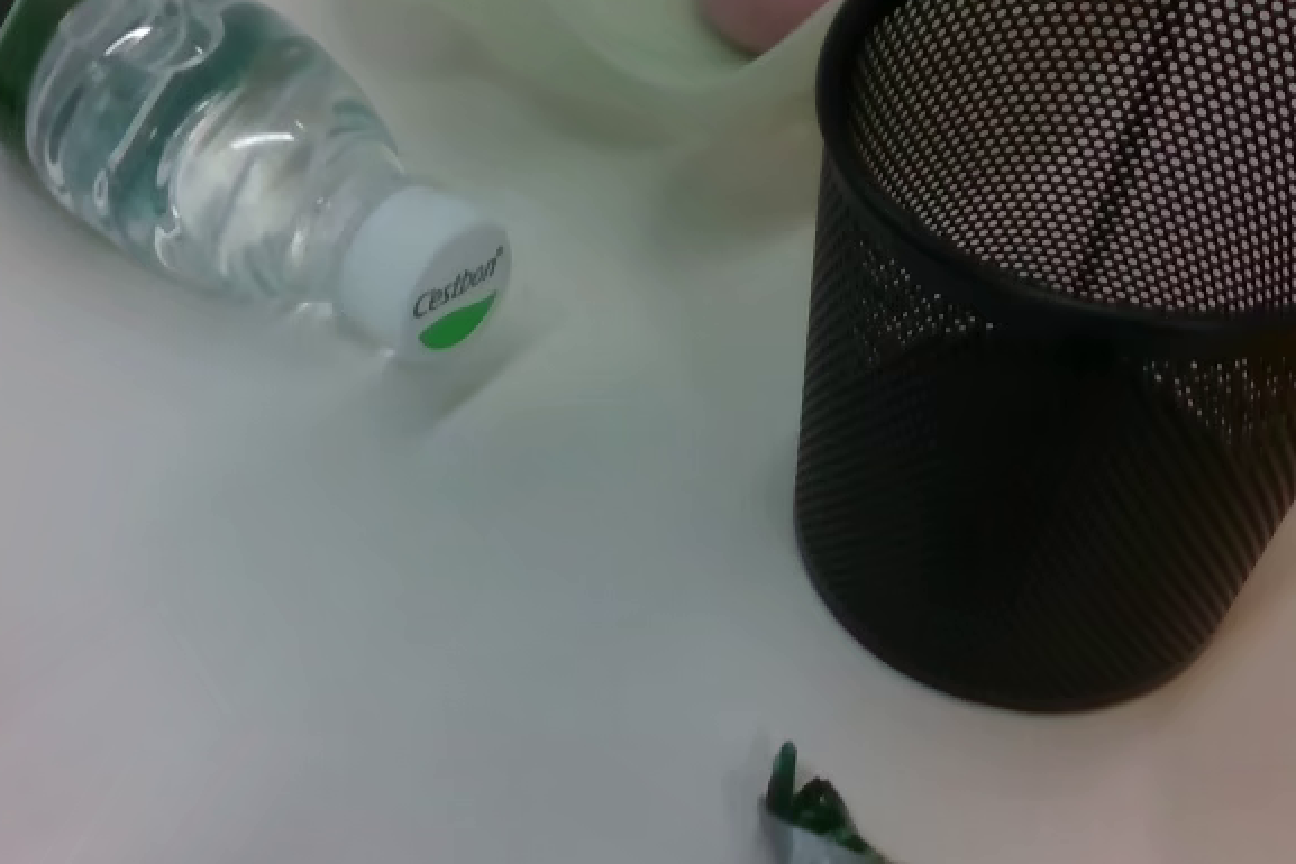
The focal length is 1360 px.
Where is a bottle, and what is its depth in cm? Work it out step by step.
Location: (198, 122)
Opposite edges: (119, 249), (254, 3)
Apparent size = √((254 − 119)² + (249 − 3)²) = 281 px
True size ≈ 5.6 cm
Distance from the camera = focal length × true size ÷ apparent size = 1360 × 5.6 ÷ 281 = 27.1 cm
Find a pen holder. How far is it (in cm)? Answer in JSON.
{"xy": [1050, 322], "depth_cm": 15.6}
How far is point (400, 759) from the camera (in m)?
0.23
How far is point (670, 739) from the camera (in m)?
0.23
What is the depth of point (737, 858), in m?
0.22
